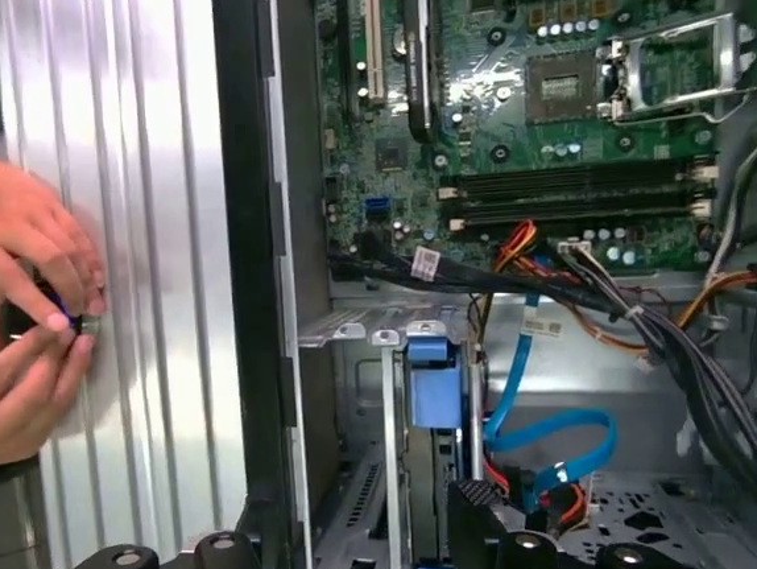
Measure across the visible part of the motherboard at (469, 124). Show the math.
Physical size ~ 24.3 cm
Opposite edges: (322, 124), (712, 124)
Size in pixels = 712 - 322 = 390 px
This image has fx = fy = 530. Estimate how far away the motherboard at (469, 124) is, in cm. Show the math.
Distance = focal length * physical size / size in pixels = 530 * 24.3 / 390 = 33.0 cm
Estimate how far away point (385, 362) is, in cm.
23.5
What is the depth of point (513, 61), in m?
0.336
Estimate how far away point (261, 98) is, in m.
0.220
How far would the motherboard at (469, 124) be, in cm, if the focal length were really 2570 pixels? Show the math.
Distance = focal length * physical size / size in pixels = 2570 * 24.3 / 390 = 160.1 cm
